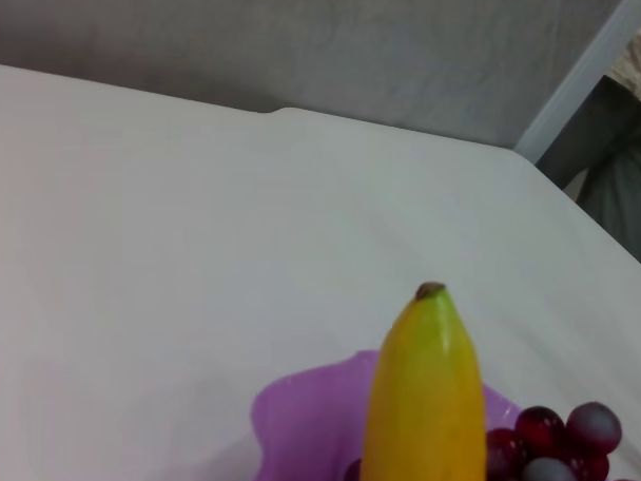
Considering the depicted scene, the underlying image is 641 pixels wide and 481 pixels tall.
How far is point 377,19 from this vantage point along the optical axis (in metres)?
0.563

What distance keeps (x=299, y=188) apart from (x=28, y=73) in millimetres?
196

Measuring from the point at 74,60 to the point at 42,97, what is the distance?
8.3cm

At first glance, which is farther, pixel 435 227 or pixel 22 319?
pixel 435 227

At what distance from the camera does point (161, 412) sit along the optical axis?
10.55 inches

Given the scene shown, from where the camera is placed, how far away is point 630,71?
0.997 meters

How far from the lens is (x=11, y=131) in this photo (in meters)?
0.369

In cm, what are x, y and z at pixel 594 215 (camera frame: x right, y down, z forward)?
(48.0, -4.3, 114.0)

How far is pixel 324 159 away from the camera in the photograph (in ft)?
1.752

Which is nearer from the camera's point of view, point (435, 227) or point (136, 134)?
point (136, 134)

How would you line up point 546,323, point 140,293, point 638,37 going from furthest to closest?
1. point 638,37
2. point 546,323
3. point 140,293

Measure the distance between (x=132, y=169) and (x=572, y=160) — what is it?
911 millimetres

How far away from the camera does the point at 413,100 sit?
0.660 m

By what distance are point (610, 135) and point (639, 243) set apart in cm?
19.2

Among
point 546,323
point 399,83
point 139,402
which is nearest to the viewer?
point 139,402

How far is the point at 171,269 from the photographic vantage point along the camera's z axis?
0.339 metres

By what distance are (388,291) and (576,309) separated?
20.6cm

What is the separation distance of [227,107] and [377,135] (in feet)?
0.571

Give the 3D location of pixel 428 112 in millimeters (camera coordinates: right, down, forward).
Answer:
(114, -136, 682)

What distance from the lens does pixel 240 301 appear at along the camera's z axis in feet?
1.132

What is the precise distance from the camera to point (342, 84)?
1.981 ft

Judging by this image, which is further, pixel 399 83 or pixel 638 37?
pixel 638 37

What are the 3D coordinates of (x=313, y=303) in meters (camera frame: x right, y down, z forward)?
(-0.004, 0.037, 0.375)
